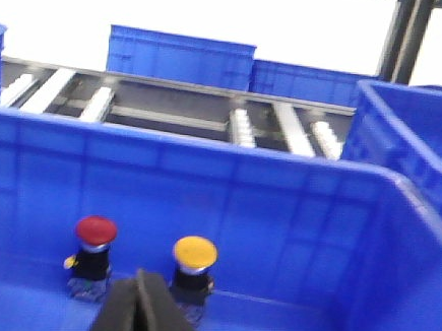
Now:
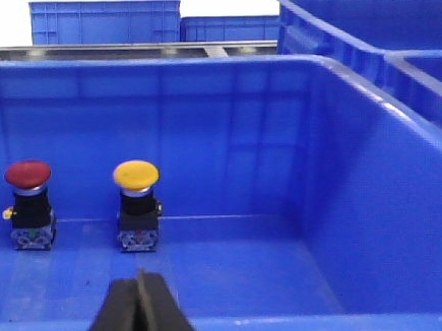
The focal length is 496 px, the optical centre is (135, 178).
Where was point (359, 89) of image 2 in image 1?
[430, 229]
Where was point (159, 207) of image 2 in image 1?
[209, 285]
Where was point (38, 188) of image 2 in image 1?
[102, 246]
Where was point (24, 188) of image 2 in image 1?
[90, 244]
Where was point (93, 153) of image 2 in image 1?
[158, 219]
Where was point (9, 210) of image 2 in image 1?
[71, 259]
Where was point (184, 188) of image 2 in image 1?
[236, 266]
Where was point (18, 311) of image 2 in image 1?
out of view
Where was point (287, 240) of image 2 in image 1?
out of view
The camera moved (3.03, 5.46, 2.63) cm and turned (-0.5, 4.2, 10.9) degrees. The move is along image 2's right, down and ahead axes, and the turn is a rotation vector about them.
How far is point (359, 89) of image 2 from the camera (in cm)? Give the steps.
Same point in image 1: (430, 229)
Lens distortion: small
Without the rotation = (430, 229) rotated by (0.5, -4.2, -10.9) degrees = (387, 172)
Disparity in y = 172 - 89 = 83 px
Pixels from centre = 172 - 178 = -6 px
Depth = (focal length * move down - pixels from centre * move ahead) / disparity = (496 * 5.46 - (-6) * 2.63) / 83 = (2708.16 - (-15.78)) / 83 = 2723.94 / 83 = 32.8 cm
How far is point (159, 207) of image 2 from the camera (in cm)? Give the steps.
Same point in image 1: (209, 285)
Lens distortion: small
Without the rotation = (209, 285) rotated by (0.5, -4.2, -10.9) degrees = (190, 267)
Disparity in y = 267 - 207 = 60 px
Pixels from centre = 267 - 178 = 89 px
Depth = (focal length * move down - pixels from centre * move ahead) / disparity = (496 * 5.46 - 89 * 2.63) / 60 = (2708.16 - 234.07) / 60 = 2474.09 / 60 = 41.2 cm
